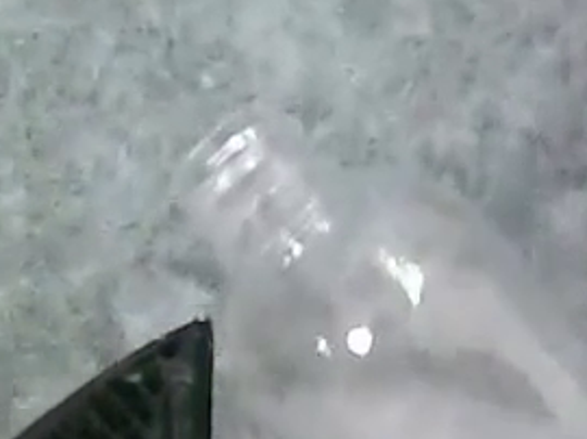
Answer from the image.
**How far into the scene is the spot at pixel x=501, y=237, counting from the camera? [centimetres] Just the number.**
15.9

**Please tell me the depth of the spot at pixel x=261, y=151 as seen from the camera. [centimetres] Just the number.**
14.8

**Depth of the spot at pixel x=335, y=181 from the viewer? [centimetres] Just the number.**
15.1

**Give the depth of the spot at pixel x=75, y=38 relative to the camera. [centimetres] Just the number.**
13.8

**i need the depth for the spot at pixel x=255, y=324
[centimetres] Just the number.**
15.8

**What's the camera's distance to the spot at pixel x=253, y=357? [centimetres] Just the number.**
15.9

